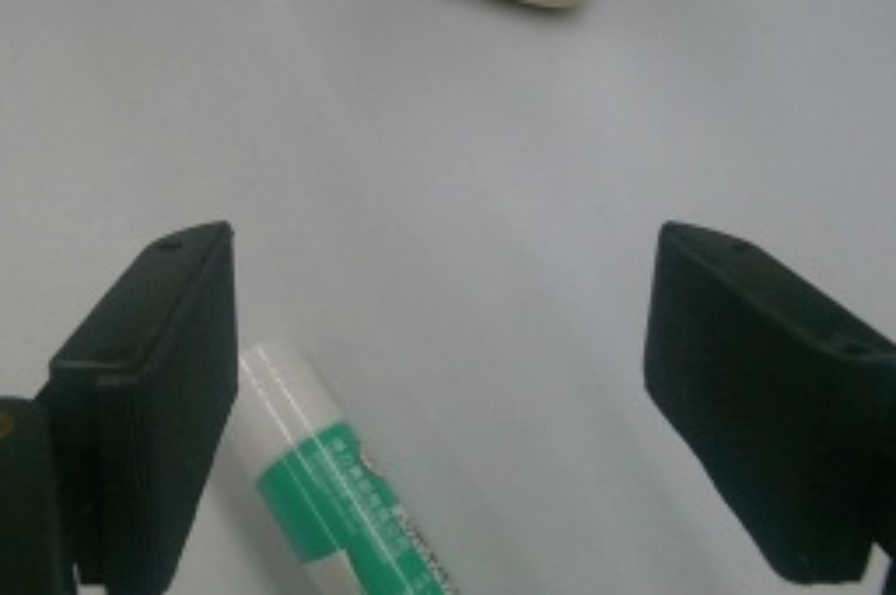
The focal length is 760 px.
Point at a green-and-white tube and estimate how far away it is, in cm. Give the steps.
Position in the image: (369, 498)
Endpoints: (292, 545), (390, 484)
Apparent span = √((390 − 292)² + (545 − 484)²) = 115 px
Real span ≈ 2.4 cm
Depth = focal length × real span / apparent span = 760 × 2.4 / 115 = 15.9 cm
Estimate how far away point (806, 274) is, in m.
0.24
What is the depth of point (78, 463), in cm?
7.0
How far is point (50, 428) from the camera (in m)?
0.07
